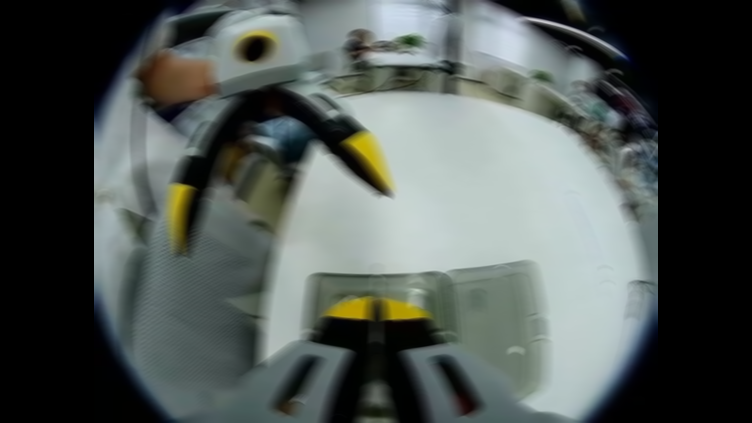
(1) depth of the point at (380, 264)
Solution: 20.2 cm
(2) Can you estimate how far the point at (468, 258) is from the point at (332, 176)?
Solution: 23.6 cm
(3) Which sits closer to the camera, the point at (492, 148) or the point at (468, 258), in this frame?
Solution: The point at (468, 258)
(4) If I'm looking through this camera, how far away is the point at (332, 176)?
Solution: 29.5 cm
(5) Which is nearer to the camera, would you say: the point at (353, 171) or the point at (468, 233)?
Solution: The point at (353, 171)
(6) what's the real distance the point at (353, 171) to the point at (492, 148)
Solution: 35.2 cm
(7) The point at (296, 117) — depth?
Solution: 13.4 cm
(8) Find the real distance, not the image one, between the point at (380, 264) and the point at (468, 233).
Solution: 11.7 cm
